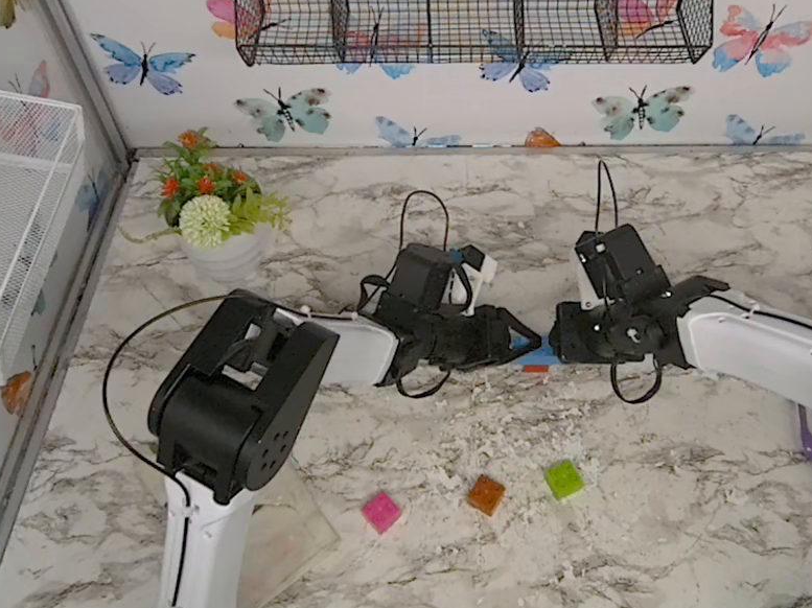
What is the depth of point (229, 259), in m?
1.04
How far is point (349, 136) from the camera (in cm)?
125.3
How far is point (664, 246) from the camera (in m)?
1.13
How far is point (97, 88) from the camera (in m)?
1.15
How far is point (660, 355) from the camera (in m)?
0.71
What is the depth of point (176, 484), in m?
0.58
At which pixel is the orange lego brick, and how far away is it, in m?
(485, 494), 0.875 m
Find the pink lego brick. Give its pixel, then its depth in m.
(381, 512), 0.863 m
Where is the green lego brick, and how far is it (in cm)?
(564, 481), 89.1 cm
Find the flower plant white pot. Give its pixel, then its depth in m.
(219, 213), 0.939 m
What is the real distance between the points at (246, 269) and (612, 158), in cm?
58.2
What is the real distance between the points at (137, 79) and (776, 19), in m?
0.93
